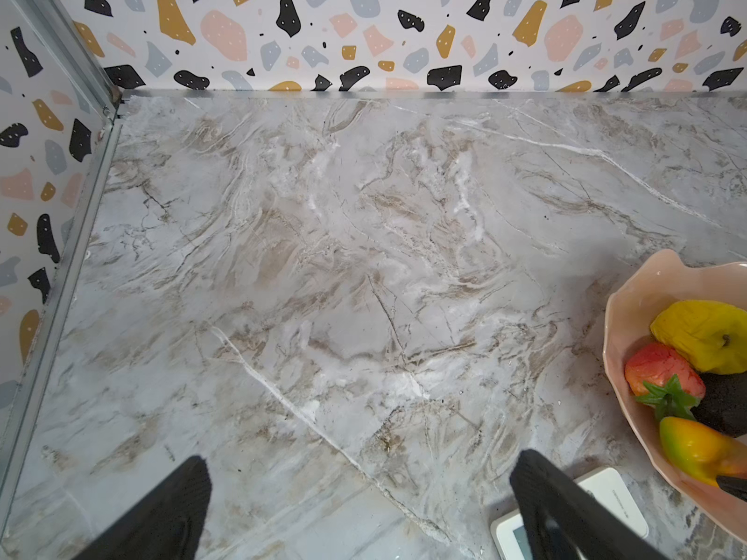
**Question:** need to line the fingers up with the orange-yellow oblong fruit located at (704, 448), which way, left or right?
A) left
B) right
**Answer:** B

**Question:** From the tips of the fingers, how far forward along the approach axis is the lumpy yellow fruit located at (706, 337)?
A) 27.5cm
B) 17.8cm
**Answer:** B

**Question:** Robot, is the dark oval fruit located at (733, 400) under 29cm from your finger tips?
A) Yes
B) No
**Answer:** B

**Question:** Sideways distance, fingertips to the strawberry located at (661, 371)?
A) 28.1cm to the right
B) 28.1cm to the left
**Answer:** A

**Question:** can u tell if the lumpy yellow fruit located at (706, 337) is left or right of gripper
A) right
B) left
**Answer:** A

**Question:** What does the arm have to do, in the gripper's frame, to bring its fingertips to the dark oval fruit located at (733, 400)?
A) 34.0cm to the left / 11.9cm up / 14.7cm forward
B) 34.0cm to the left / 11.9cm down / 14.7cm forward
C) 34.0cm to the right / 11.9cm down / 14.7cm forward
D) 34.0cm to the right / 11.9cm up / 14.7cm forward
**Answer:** C

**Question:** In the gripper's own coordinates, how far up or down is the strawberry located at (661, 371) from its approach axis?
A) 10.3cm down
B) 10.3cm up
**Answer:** A

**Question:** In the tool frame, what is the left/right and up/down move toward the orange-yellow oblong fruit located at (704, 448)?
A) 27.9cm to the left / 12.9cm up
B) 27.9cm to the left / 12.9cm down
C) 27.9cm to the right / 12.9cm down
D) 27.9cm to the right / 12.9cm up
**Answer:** C

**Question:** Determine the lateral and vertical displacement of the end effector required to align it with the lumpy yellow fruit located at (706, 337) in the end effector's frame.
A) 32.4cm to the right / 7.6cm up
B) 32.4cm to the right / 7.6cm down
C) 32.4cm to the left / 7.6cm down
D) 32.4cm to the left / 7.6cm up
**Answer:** B

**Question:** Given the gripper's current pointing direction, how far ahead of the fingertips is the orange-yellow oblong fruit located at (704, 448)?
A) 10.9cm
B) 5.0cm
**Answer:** A

